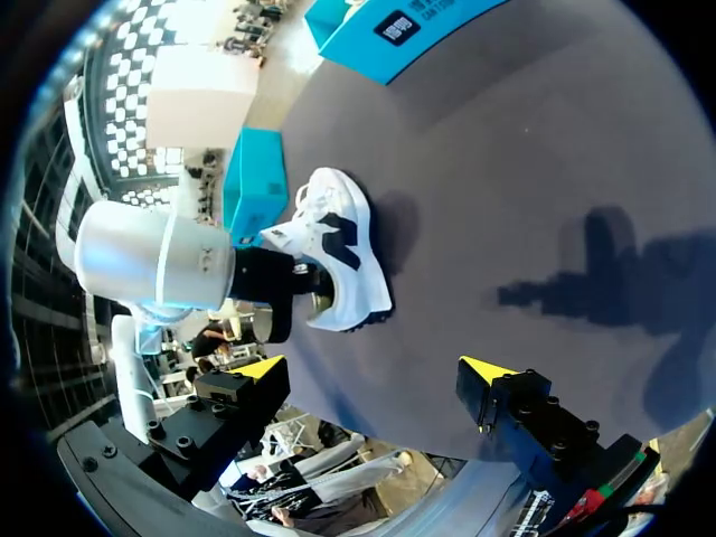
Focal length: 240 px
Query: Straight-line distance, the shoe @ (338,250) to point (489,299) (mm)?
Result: 210
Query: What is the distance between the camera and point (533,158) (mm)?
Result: 189
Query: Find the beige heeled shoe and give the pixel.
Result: Beige heeled shoe not visible.
